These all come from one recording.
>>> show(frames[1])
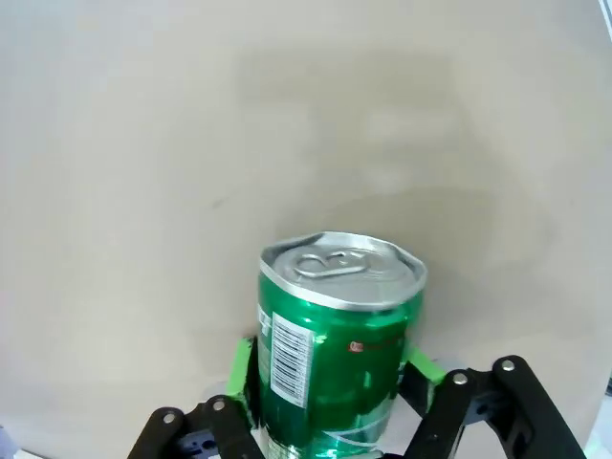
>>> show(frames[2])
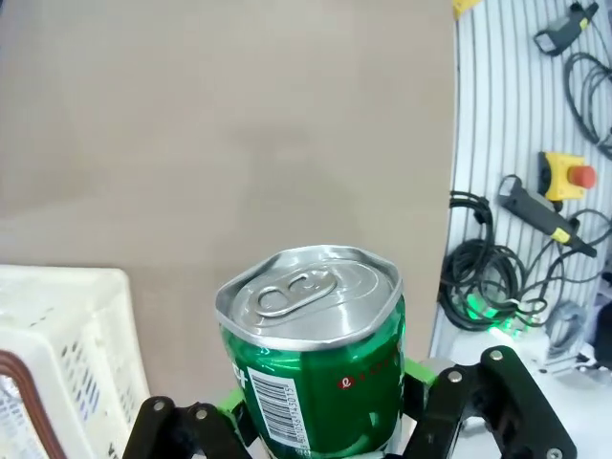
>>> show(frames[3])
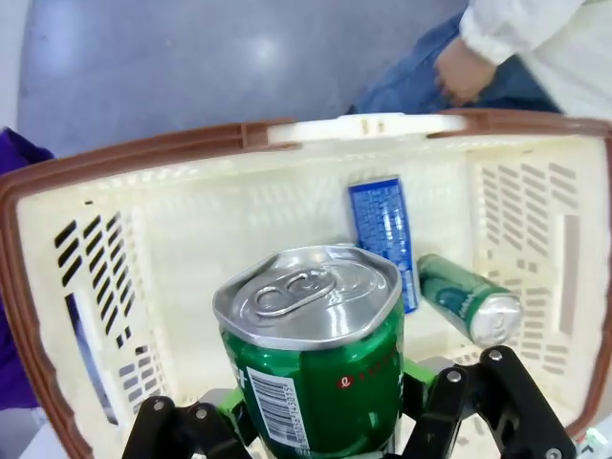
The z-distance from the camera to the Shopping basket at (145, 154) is 130 millimetres.
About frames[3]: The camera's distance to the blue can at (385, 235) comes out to 302 millimetres.
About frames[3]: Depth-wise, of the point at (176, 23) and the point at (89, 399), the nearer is the point at (89, 399).
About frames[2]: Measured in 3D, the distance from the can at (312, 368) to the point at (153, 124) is 323 millimetres.
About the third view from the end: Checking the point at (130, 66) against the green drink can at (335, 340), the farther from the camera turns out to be the point at (130, 66).
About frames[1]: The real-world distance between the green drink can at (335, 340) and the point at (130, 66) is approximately 129 millimetres.
